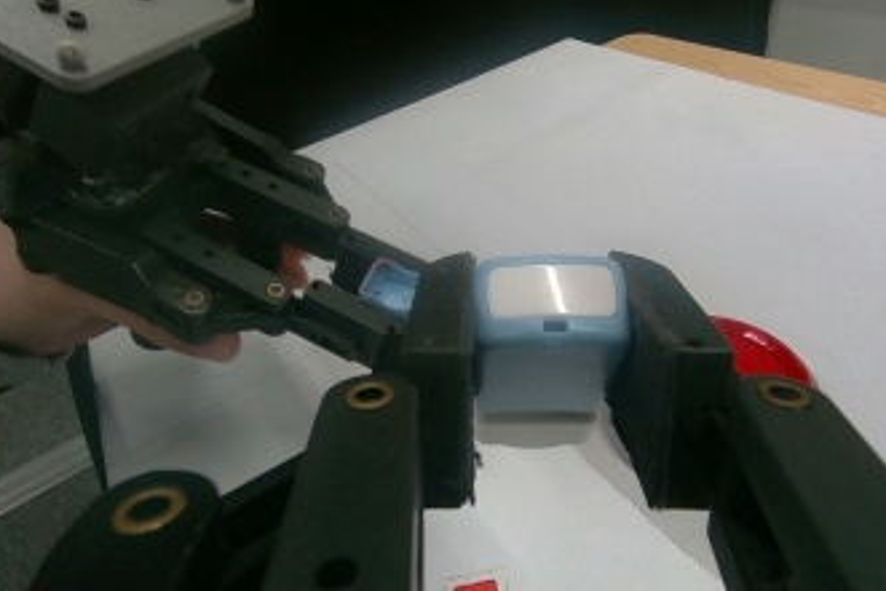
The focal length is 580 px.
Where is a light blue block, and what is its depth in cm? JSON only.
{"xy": [552, 351], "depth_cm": 8.5}
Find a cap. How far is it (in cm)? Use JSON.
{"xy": [386, 279], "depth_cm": 18.4}
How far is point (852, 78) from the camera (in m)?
0.486
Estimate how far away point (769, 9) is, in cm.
155.0
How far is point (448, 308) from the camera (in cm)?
8.2
